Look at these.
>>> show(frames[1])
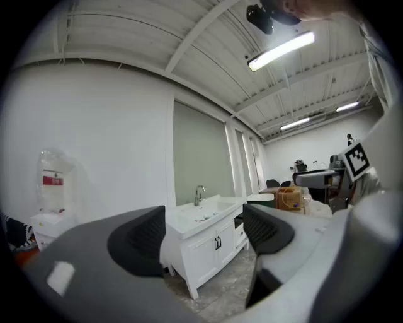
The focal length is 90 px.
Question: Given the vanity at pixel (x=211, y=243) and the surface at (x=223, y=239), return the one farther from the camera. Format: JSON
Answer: {"value": "surface at (x=223, y=239)"}

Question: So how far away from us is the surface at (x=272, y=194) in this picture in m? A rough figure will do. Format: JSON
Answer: {"value_m": 2.0}

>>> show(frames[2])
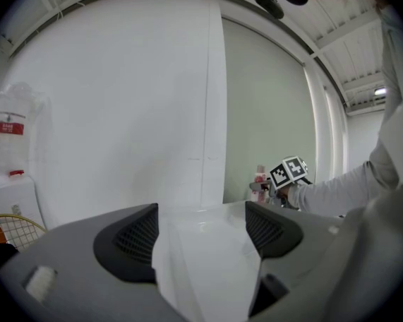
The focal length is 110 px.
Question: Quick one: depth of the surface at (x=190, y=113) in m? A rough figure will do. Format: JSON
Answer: {"value_m": 0.4}

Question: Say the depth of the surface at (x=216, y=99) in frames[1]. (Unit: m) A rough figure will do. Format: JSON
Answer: {"value_m": 1.8}

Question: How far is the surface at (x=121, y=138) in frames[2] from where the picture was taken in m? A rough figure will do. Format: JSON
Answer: {"value_m": 0.3}

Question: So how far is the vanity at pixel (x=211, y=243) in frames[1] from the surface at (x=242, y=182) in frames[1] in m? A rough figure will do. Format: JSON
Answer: {"value_m": 1.7}

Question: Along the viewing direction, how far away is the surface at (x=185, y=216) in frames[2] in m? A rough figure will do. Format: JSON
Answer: {"value_m": 0.4}

